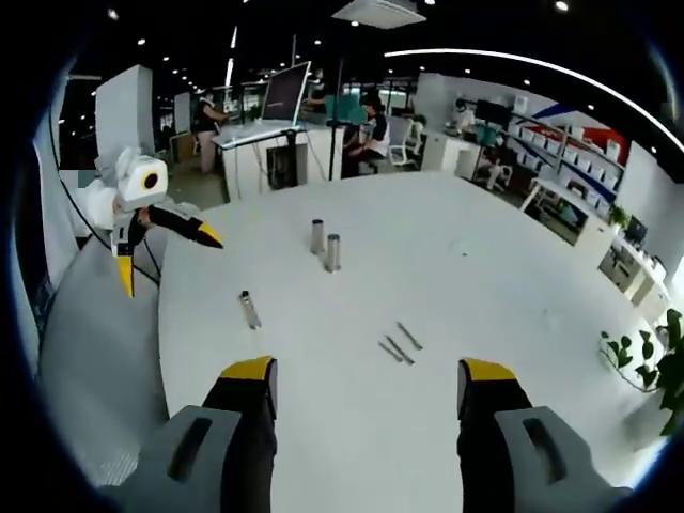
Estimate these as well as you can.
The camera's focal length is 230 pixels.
> Estimate the distance from the camera to the surface at 177,254.
37.0 centimeters
> Estimate the distance from the camera to the surface at 255,316.
26.8 centimeters
> Estimate the distance from the camera to the surface at 498,106.
249.1 centimeters
> Estimate the distance from the camera to the surface at 258,92.
344.2 centimeters
> Estimate the distance from the camera to the surface at 357,327.
29.7 centimeters
